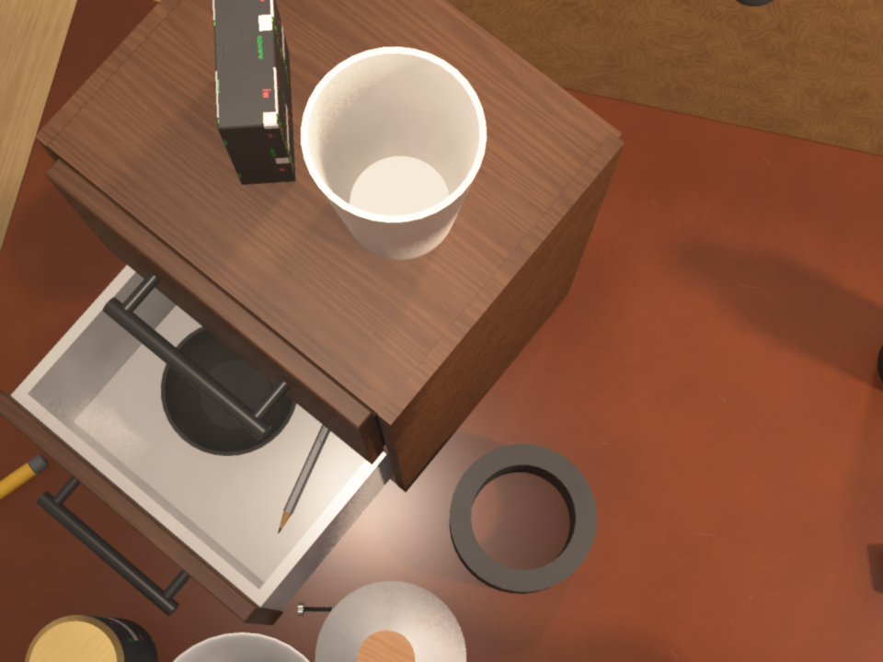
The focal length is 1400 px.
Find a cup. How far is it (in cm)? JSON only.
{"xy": [395, 147], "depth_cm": 75.1}
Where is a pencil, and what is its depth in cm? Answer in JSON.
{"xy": [304, 475], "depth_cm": 105.1}
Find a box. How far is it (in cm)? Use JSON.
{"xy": [254, 90], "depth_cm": 68.1}
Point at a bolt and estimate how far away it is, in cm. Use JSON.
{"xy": [311, 609], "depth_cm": 104.2}
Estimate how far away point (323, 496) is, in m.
1.055
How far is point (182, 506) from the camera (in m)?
1.053
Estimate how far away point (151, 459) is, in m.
1.061
